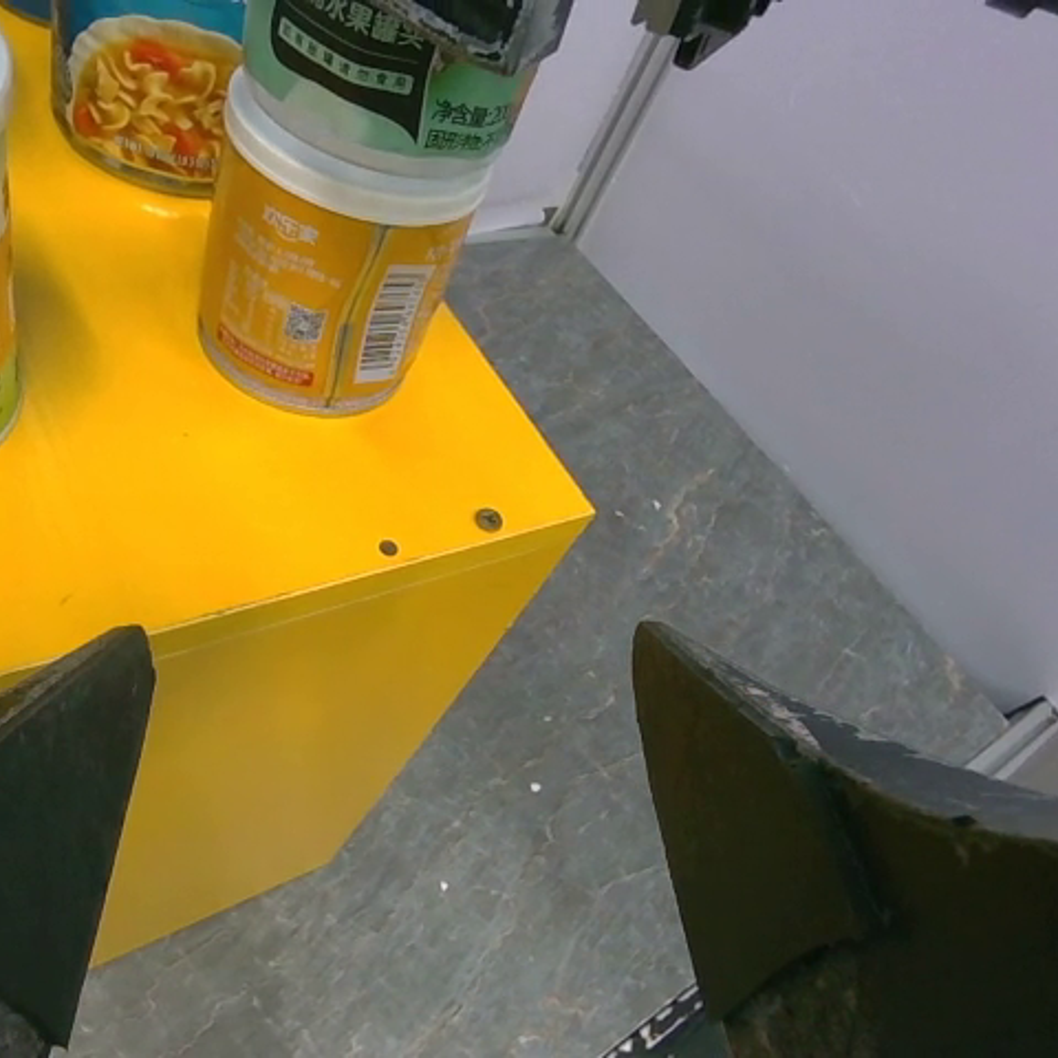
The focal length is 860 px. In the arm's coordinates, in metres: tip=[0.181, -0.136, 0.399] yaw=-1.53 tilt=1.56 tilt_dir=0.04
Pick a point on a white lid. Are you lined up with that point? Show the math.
White lid: at (360, 192)
Where the gripper would land if lowered vertically: (181, 1022)
Gap right in the image ~ -0.013 m (measured in the arm's xy plane; from this camera angle, the point appears right of the landing spot)
Gap up in the image ~ 0.097 m
Image right, in the arm's axes = (cos(yaw), sin(yaw)) = (cos(-1.53), sin(-1.53)) = (0.041, -0.999)
Image up, in the arm's axes = (-sin(yaw), cos(yaw)) = (0.999, 0.041)
Move = gap right * image right + gap up * image up = -0.013 * (0.041, -0.999) + 0.097 * (0.999, 0.041) = (0.096, 0.017) m
Goal = tip + move = (0.181, -0.136) + (0.096, 0.017) = (0.277, -0.119) m
Length of the move = sqrt(0.096**2 + 0.017**2) = 0.097 m
Lined up (within 0.02 m)? 0.097 >= 0.02, so no
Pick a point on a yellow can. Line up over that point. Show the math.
Yellow can: at (331, 254)
Where the gripper would land if lowered vertically: (181, 1022)
Gap right in the image ~ -0.015 m (measured in the arm's xy plane; from this camera angle, the point appears right of the landing spot)
Gap up in the image ~ 0.098 m
Image right, in the arm's axes = (cos(yaw), sin(yaw)) = (cos(-1.53), sin(-1.53)) = (0.041, -0.999)
Image up, in the arm's axes = (-sin(yaw), cos(yaw)) = (0.999, 0.041)
Move = gap right * image right + gap up * image up = -0.015 * (0.041, -0.999) + 0.098 * (0.999, 0.041) = (0.097, 0.019) m
Goal = tip + move = (0.181, -0.136) + (0.097, 0.019) = (0.278, -0.117) m
Length of the move = sqrt(0.097**2 + 0.019**2) = 0.099 m
Lined up already (within 0.02 m)? 0.099 >= 0.02, so no
